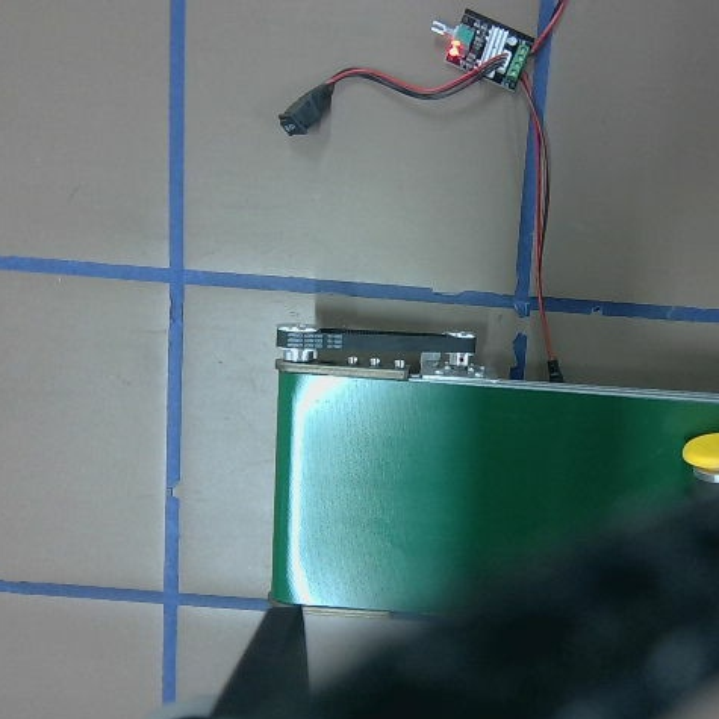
To grab the yellow button, do I steer left or right? Tell me briefly.
That's right.
How much further along its pointing direction must the tool tip go to reach the level of the yellow button (metres)? Tell me briefly.
Approximately 0.260 metres.
